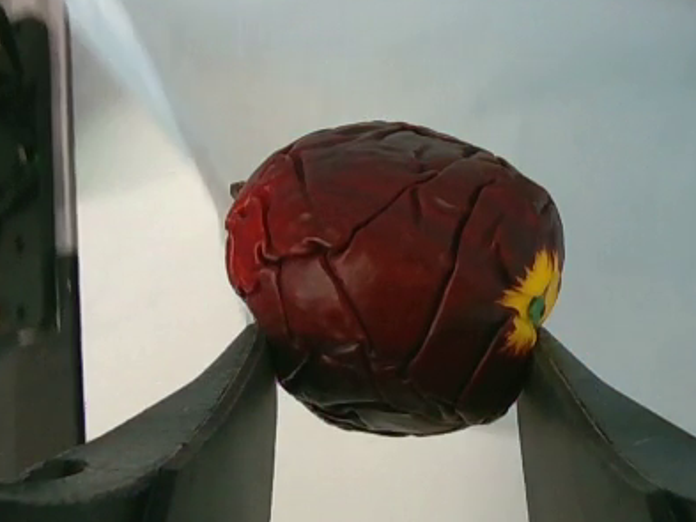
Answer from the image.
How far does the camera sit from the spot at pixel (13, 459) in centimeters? Measured from the camera, the spot at pixel (13, 459) is 38.1 cm away.
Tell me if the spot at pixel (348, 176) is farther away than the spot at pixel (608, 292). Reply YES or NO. NO
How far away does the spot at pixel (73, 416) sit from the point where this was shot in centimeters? The spot at pixel (73, 416) sits 37.5 cm from the camera.
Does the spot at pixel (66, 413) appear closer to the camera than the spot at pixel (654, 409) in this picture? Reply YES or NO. NO
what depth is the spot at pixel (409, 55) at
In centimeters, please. The spot at pixel (409, 55) sits 34.2 cm from the camera.
